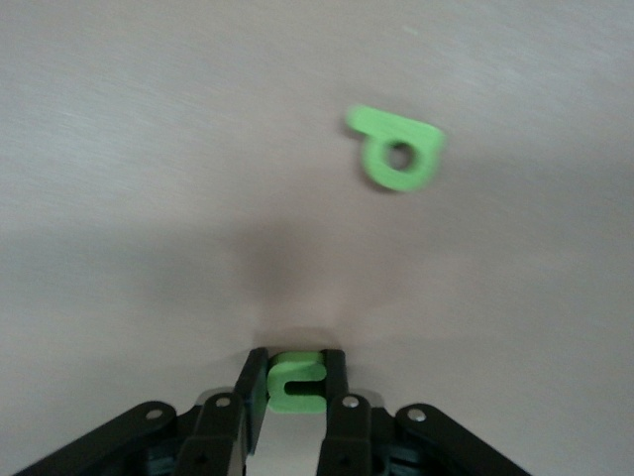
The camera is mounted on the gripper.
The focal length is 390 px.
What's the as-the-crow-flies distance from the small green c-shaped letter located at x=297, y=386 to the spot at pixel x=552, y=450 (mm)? Approx. 110 mm
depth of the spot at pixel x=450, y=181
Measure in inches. Approx. 5.5 in
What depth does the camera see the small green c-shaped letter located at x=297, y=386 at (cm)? Approx. 15.2 cm
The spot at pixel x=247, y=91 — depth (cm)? Approx. 13.6 cm
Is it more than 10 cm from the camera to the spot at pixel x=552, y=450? Yes
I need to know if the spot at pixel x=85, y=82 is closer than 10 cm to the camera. No
